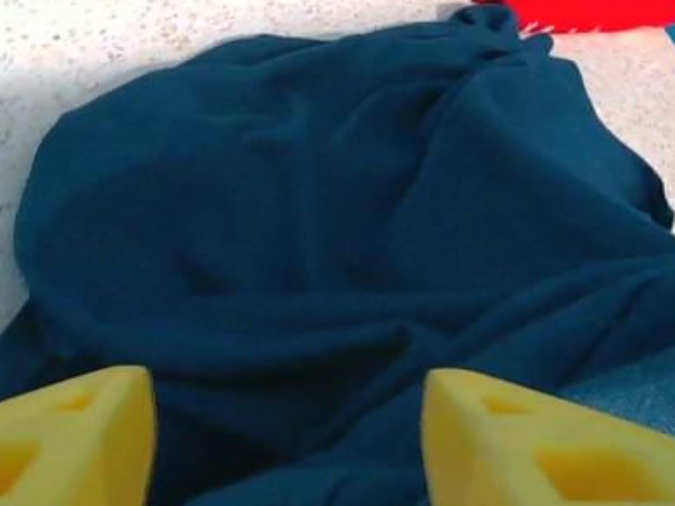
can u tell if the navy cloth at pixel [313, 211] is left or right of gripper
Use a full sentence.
The lateral correction needed for the navy cloth at pixel [313, 211] is to the right.
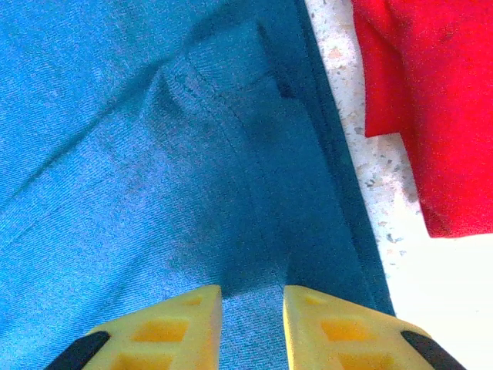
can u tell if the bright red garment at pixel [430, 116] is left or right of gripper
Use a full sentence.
The lateral correction needed for the bright red garment at pixel [430, 116] is to the right.
